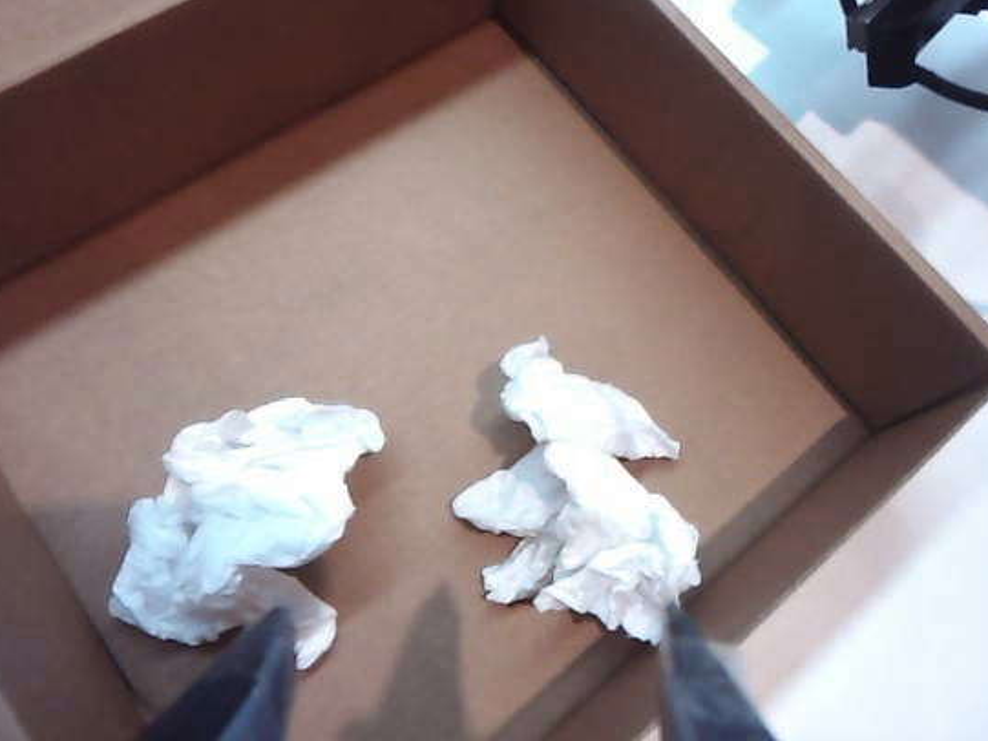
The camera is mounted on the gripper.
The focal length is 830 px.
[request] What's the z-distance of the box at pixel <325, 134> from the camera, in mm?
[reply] 255
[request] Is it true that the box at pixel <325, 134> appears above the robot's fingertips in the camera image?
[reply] yes
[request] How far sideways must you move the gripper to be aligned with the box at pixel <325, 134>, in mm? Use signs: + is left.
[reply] 64
